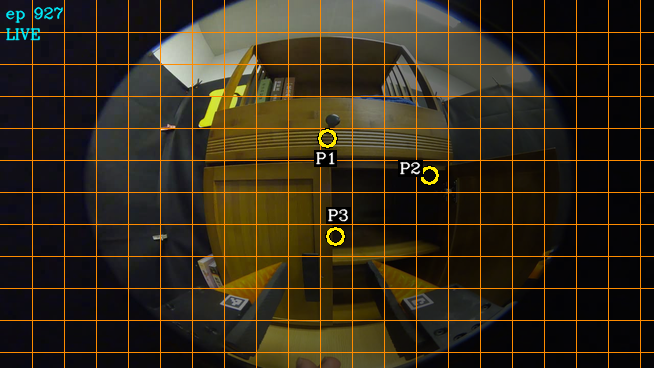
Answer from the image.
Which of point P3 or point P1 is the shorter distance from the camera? point P1
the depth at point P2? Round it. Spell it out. thirty-seven centimetres
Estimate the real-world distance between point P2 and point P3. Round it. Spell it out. thirty-four centimetres
